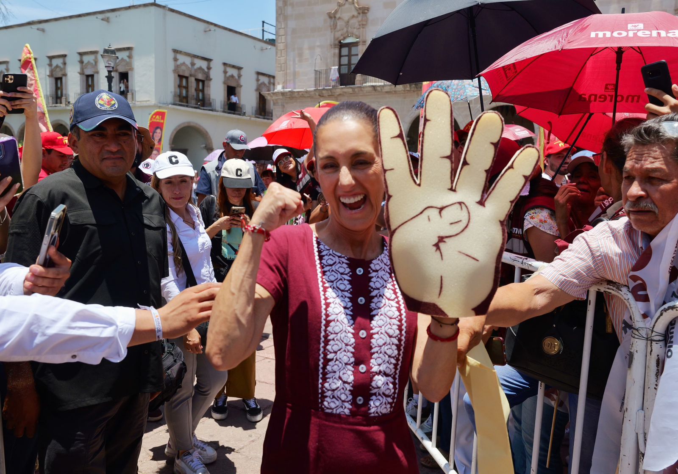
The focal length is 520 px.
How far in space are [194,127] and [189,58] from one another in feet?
13.4

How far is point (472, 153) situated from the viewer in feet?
4.02

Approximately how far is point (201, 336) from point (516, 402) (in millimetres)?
1961

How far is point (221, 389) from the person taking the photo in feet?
11.7

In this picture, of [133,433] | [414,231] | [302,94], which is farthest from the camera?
[302,94]

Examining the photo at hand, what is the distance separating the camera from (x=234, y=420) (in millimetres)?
4047

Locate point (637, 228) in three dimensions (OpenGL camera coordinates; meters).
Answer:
(1.07, 0.03, -1.88)

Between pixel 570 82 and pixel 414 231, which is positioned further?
pixel 570 82

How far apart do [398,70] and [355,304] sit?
9.43 ft

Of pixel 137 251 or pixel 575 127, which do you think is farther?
pixel 575 127

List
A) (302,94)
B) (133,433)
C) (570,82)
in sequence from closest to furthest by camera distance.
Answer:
(133,433) < (570,82) < (302,94)

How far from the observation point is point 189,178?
3.49 m

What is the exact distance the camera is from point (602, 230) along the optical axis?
6.70 feet

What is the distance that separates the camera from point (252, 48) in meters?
36.4

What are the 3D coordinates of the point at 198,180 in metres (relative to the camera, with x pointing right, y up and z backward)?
(-1.55, 0.62, -5.79)

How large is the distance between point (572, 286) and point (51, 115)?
37985 mm

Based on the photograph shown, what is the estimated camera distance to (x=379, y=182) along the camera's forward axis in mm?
1491

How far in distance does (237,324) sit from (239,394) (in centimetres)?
271

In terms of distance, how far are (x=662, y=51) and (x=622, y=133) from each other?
1.06 metres

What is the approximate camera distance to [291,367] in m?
1.48

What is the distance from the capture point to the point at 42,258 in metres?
1.64

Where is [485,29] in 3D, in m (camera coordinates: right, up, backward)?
(1.07, 1.51, -3.82)
